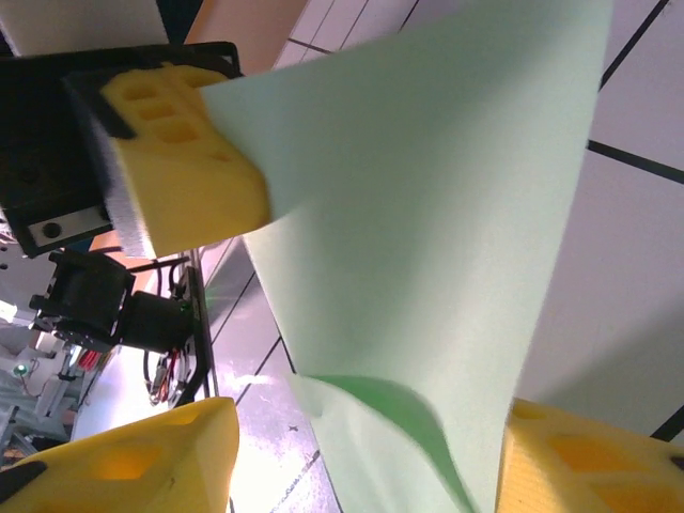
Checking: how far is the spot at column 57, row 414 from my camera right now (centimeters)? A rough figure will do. Roughly 121 centimeters from the viewpoint.
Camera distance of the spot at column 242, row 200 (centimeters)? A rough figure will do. Estimated at 11 centimeters.
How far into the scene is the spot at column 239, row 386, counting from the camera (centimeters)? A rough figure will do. I'd estimate 34 centimeters.
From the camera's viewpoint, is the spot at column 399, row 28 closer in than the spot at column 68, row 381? Yes.
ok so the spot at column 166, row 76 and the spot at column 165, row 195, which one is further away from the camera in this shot That's the spot at column 166, row 76.
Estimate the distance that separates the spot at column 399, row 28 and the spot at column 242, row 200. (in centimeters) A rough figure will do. Roughly 29 centimeters in a straight line.
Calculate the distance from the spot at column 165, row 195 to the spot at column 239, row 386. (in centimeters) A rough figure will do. Just about 27 centimeters.
